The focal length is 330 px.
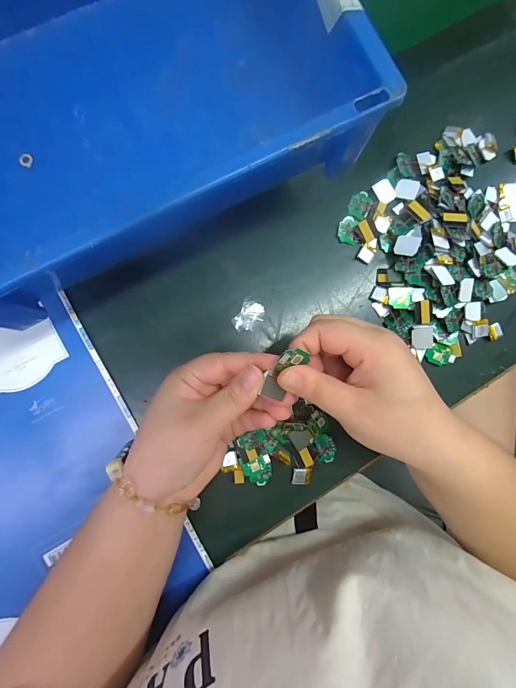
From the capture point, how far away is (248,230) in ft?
1.012

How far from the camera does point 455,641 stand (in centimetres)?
17.5

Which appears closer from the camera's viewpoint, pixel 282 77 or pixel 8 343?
pixel 282 77

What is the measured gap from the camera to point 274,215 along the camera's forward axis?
1.022 ft

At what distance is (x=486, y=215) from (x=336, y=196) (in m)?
0.149

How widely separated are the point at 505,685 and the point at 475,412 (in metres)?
0.302

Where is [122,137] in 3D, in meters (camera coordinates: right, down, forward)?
(-0.097, -0.148, 0.237)

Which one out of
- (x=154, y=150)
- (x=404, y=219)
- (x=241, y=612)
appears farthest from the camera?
(x=404, y=219)

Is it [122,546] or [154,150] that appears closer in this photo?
[122,546]

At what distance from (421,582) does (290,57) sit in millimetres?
374

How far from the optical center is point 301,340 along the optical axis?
21.8 centimetres

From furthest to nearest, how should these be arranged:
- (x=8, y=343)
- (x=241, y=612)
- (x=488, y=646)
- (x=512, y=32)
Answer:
(x=512, y=32)
(x=8, y=343)
(x=241, y=612)
(x=488, y=646)

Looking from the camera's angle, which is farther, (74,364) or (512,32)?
(512,32)

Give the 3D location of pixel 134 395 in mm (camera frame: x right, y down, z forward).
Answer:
(-110, 46, 296)

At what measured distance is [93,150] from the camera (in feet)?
0.771

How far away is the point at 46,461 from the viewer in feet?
0.939

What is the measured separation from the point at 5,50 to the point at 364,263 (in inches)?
12.89

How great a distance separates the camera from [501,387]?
42.4 cm

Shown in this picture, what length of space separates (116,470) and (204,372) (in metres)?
0.088

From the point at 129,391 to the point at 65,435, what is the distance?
0.064 metres

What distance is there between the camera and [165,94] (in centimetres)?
24.4

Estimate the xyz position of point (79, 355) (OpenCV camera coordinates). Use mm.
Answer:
(-155, 10, 288)

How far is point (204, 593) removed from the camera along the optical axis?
246 millimetres
